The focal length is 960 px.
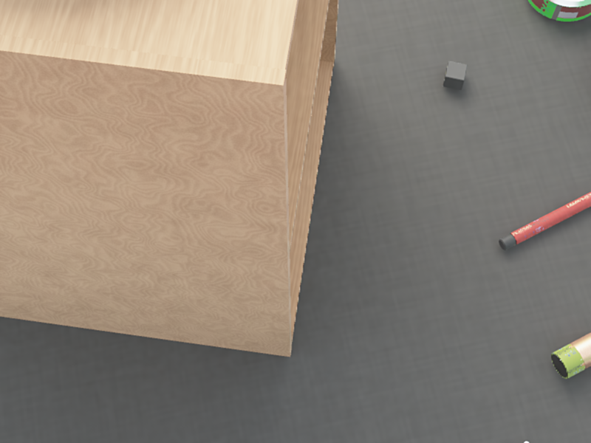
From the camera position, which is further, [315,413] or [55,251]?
[315,413]

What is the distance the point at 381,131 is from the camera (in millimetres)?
980

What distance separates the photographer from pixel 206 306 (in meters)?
0.78

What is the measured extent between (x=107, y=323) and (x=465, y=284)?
337 mm

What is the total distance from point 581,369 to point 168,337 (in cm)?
37.6

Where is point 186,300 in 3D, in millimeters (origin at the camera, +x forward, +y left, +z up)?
(775, 88, -64)

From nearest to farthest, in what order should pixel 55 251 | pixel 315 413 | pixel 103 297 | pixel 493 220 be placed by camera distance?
pixel 55 251, pixel 103 297, pixel 315 413, pixel 493 220

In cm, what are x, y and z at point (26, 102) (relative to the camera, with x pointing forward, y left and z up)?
(50.0, 14.0, 6.2)

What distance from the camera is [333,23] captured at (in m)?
0.94

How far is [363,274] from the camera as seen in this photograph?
92.0cm

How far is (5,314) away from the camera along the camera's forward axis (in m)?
0.89

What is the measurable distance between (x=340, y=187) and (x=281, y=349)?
0.18 m

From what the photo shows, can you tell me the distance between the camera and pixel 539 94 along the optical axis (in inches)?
39.26

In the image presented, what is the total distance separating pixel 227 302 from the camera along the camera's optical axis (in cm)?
76.3

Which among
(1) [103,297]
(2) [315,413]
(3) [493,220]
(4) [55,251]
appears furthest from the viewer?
(3) [493,220]

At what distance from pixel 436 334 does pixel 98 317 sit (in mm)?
310

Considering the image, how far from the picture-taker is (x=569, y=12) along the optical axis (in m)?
1.01

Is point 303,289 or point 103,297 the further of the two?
point 303,289

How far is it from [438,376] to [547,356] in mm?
103

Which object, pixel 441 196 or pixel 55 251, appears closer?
pixel 55 251

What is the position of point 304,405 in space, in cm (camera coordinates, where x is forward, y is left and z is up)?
(87.0, -0.8, -16.7)

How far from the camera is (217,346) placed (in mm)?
891

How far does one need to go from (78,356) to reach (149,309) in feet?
0.39
